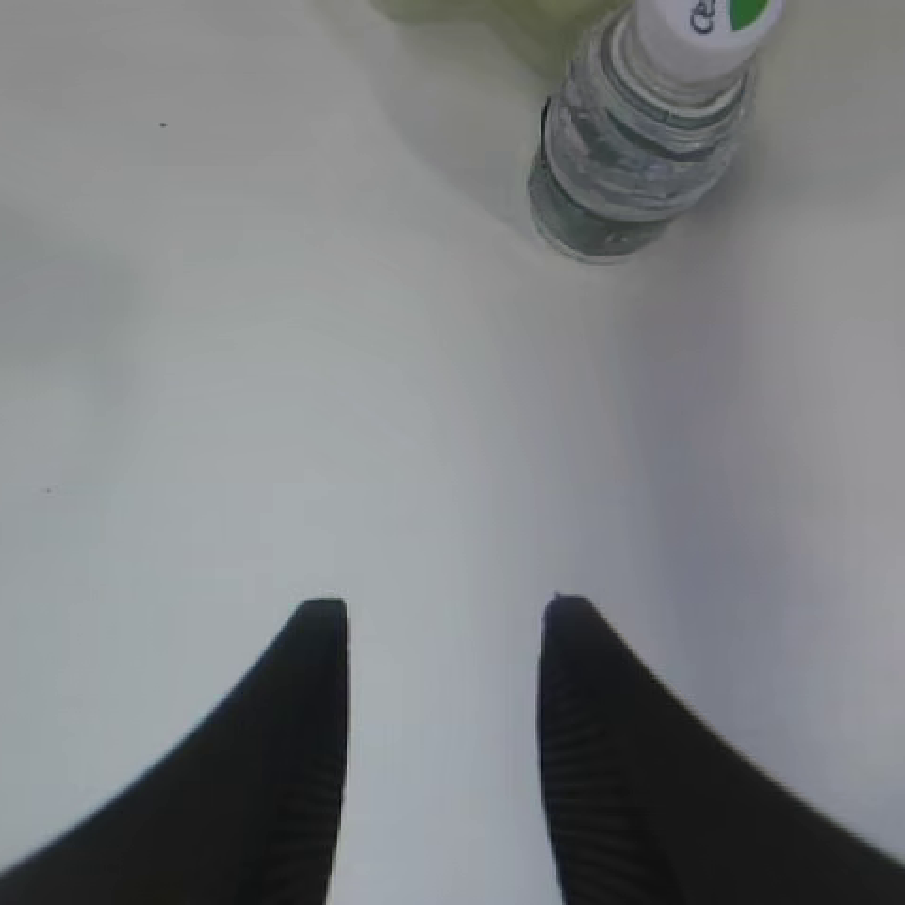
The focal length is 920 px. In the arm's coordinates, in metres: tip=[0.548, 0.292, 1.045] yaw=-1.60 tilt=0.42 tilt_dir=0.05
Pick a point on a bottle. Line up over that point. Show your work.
Bottle: pixel (643, 123)
Where the gripper would land: (455, 535)
Offset right in the picture ≈ 0.051 m
Offset up in the picture ≈ 0.124 m
Picture right, in the arm's axes = (cos(yaw), sin(yaw)) = (cos(-1.60), sin(-1.60)) = (-0.029, -1.000)
Picture up, in the arm's axes = (-sin(yaw), cos(yaw)) = (1.000, -0.029)
Move = offset right * picture right + offset up * picture up = 0.051 * (-0.029, -1.000) + 0.124 * (1.000, -0.029) = (0.123, -0.055) m
Target = tip + move = (0.548, 0.292) + (0.123, -0.055) = (0.671, 0.237) m
Distance to move = sqrt(0.123^2 + (-0.055)^2) = 0.135 m
Lined up before moving (within 0.02 m)? 0.135 >= 0.02, so no
